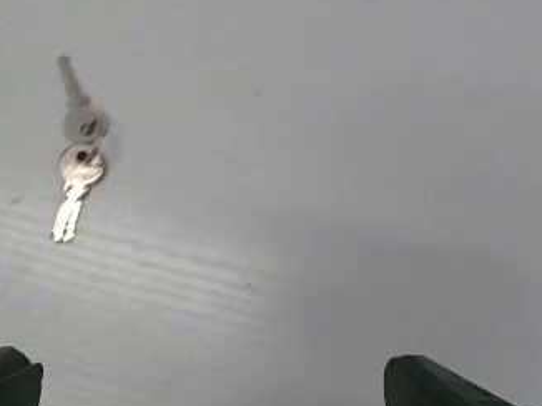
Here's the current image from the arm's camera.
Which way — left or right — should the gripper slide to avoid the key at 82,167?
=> right
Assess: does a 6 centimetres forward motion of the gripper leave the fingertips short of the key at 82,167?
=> yep
